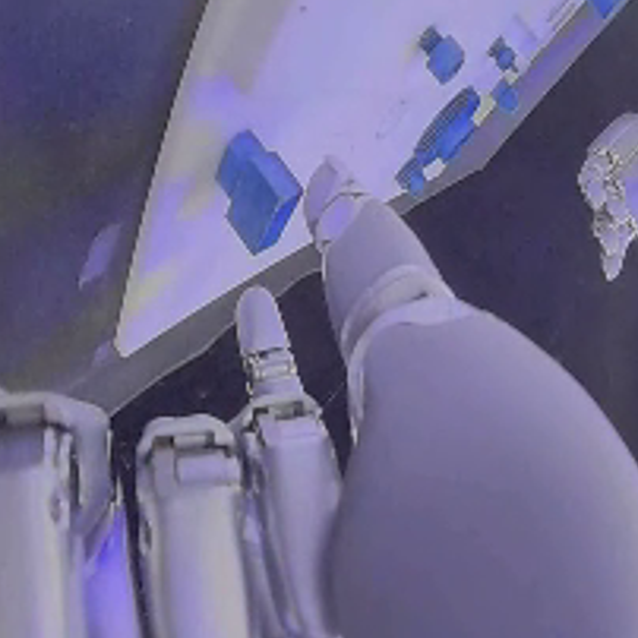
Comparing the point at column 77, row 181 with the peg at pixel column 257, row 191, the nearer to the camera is the point at column 77, row 181.
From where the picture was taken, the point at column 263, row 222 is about 0.123 metres away.
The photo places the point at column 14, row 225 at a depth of 0.087 metres.
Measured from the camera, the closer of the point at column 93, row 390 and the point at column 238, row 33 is the point at column 238, row 33.
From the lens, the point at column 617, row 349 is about 0.973 metres away.
